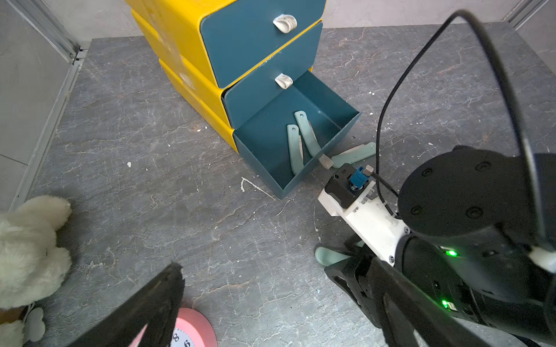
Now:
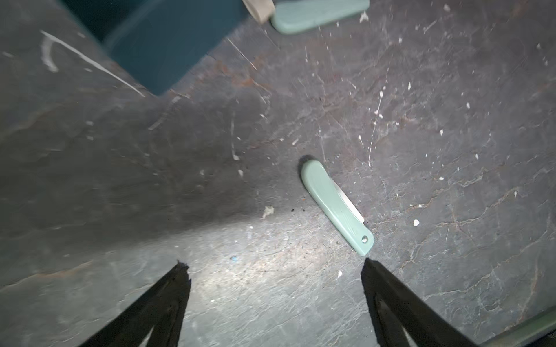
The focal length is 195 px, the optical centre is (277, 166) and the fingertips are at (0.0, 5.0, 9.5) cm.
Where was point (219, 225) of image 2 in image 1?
[309, 268]
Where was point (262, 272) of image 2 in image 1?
[335, 303]
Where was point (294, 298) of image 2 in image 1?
[358, 327]
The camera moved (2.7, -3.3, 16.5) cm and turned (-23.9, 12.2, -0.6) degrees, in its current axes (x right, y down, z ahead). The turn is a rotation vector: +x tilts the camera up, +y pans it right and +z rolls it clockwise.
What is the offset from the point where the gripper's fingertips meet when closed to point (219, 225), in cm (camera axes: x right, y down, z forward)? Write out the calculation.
Same point in image 1: (309, 268)
Lens distortion: small, but non-square pixels can throw off triangulation
Depth: about 15.7 cm
Right of the camera: about -4.7 cm
Down from the camera: about 4.5 cm
From the fingertips = (right, down, depth) - fingertips = (-4.7, 4.5, 15.7) - (0.0, 5.0, 9.5) = (-4.7, -0.5, 6.2) cm
Between the fingers? no
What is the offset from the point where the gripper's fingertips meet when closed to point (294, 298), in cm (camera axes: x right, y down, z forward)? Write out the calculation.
Same point in image 1: (358, 327)
Lens distortion: small
Without the rotation = (358, 327) rotated by (23.9, -12.2, 0.6) degrees = (301, 216)
Shift in y = 216 - 298 = -82 px
Pixels from centre = 216 - 166 = 50 px
Depth = (focal length * move down - pixels from centre * move ahead) / shift = (195 * (-3.3) - 50 * 16.5) / (-82) = (-643.5 - 825) / (-82) = -1468.5 / (-82) = 17.9 cm
Right of the camera: about 1.6 cm
Down from the camera: about 11.4 cm
From the fingertips = (right, down, depth) - fingertips = (1.6, 11.4, 17.9) - (0.0, 5.0, 9.5) = (1.6, 6.4, 8.4) cm
Between the fingers? no
